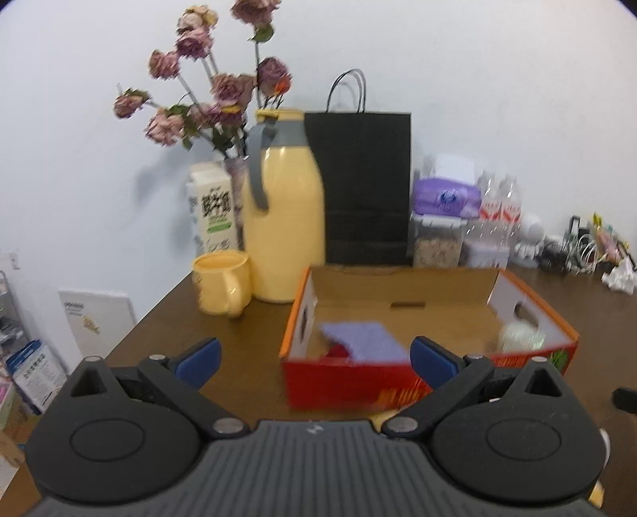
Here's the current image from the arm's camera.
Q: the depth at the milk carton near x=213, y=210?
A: 21.1 inches.
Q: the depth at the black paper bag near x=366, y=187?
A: 22.3 inches.
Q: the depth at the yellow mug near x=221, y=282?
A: 16.9 inches.
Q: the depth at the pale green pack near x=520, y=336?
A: 11.2 inches.
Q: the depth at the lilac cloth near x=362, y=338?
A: 14.5 inches.
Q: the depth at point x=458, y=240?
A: 22.0 inches.
